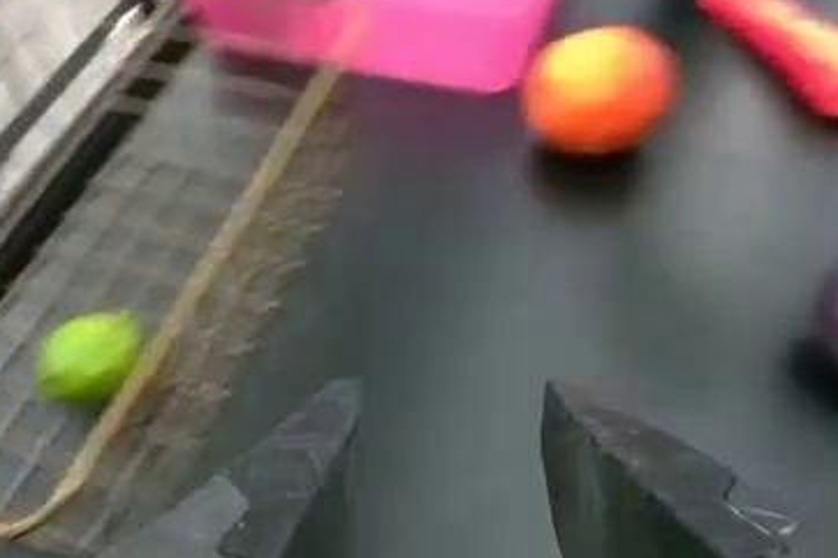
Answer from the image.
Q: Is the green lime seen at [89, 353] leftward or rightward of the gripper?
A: To grasp the green lime seen at [89, 353], the jaws have to slide left.
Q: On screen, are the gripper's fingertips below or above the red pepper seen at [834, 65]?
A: The gripper's fingertips appear below the red pepper seen at [834, 65] in the photo.
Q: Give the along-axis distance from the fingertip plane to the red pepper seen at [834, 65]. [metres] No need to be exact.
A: Depth-wise, along the approach, the red pepper seen at [834, 65] lies in front of the fingers by 0.37 metres.
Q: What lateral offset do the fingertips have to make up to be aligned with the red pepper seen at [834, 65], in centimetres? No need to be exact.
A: The side offset from the fingertips to the red pepper seen at [834, 65] works out to 26 centimetres right.
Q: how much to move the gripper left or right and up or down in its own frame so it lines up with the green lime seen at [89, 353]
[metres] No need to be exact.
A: In the gripper's frame, pointing the fingers straight at the green lime seen at [89, 353] calls for a shift of 0.15 metres left and 0.10 metres down.
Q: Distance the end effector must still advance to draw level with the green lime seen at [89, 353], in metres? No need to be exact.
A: For the fingertips to be even with the green lime seen at [89, 353], the arm must advance 0.22 metres.
